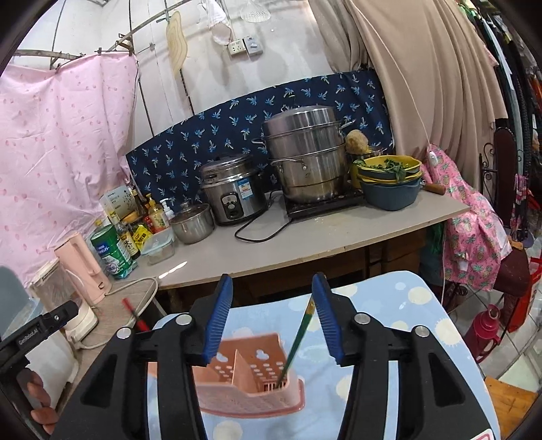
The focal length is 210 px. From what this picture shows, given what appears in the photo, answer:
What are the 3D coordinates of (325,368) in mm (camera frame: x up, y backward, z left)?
(-229, -276, -86)

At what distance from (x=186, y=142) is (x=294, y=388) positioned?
108.9cm

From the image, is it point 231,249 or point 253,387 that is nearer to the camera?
point 253,387

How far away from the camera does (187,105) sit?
961mm

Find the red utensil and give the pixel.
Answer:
[135, 316]

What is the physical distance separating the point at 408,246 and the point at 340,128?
49.8 centimetres

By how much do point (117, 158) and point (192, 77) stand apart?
61.1 centimetres

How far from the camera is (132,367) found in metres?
0.050

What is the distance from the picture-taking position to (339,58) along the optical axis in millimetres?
802

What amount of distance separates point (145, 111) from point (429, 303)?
1.506 m

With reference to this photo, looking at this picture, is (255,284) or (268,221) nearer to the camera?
(255,284)

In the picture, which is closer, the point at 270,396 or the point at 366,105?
the point at 270,396

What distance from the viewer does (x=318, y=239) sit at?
1.925 feet

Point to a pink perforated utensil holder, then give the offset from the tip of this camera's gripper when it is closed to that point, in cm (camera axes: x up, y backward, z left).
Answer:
[250,378], offset (-17.4, -10.6, 3.1)

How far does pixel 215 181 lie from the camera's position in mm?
775

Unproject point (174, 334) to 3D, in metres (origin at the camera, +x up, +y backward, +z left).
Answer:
(-0.040, -0.065, 0.036)

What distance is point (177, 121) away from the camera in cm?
99.6

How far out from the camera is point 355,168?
0.743 meters

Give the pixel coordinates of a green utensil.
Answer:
[298,342]

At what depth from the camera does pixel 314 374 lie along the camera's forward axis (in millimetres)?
272
